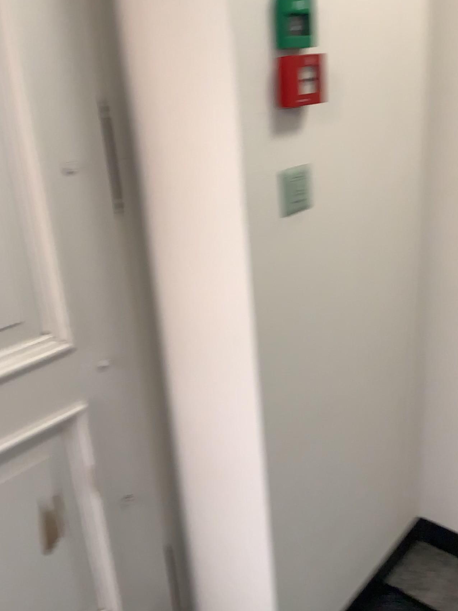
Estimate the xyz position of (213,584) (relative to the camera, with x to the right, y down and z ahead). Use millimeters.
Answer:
(-42, 757, 1593)

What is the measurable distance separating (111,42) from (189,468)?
101cm

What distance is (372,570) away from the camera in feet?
5.49

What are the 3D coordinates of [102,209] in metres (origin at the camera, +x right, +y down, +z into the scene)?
(-0.25, -0.19, 1.12)

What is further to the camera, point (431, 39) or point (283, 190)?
point (431, 39)

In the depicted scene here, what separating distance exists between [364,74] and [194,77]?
1.23 ft

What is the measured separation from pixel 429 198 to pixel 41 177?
1.01m

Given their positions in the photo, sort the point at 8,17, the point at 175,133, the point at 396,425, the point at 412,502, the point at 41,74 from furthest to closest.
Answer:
the point at 412,502 → the point at 396,425 → the point at 175,133 → the point at 41,74 → the point at 8,17

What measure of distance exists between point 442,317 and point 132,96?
1061 millimetres

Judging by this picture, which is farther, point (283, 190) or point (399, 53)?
point (399, 53)

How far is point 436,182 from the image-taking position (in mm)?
1526

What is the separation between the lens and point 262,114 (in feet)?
3.23

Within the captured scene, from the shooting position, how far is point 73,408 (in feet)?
3.78

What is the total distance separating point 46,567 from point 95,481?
19 cm

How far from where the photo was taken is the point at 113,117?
3.57ft

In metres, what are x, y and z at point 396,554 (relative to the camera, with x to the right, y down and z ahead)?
(0.52, 0.77, 1.81)

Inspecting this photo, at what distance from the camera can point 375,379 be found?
147cm

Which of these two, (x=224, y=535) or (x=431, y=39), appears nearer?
(x=431, y=39)

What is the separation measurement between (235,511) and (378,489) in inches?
17.1

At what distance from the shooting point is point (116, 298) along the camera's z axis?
1184 mm

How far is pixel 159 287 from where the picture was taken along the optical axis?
124cm

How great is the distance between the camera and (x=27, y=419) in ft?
3.58

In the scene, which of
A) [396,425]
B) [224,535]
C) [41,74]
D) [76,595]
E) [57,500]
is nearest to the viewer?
[41,74]
